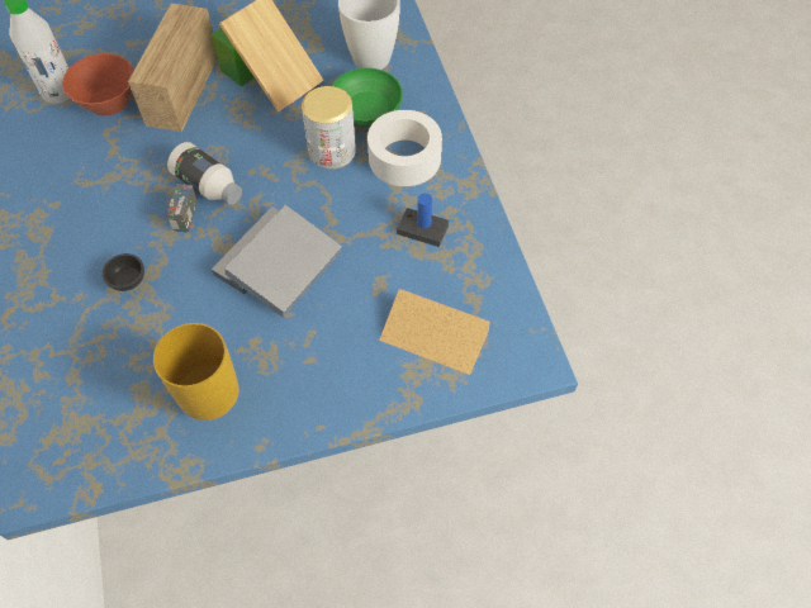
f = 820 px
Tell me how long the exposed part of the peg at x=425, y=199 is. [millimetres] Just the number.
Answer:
56
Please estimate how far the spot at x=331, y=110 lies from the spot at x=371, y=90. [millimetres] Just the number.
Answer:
184
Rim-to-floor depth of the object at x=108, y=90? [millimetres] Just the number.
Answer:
49
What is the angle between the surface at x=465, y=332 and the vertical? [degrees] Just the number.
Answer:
66
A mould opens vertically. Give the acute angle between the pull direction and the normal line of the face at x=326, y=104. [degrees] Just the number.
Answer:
0
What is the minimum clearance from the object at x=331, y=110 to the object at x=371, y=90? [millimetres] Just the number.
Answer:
11
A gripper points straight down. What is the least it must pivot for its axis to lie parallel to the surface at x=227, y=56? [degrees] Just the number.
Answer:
1
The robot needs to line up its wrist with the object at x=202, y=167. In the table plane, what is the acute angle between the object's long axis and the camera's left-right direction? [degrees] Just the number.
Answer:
39
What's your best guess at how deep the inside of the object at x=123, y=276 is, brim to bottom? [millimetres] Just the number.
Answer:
19
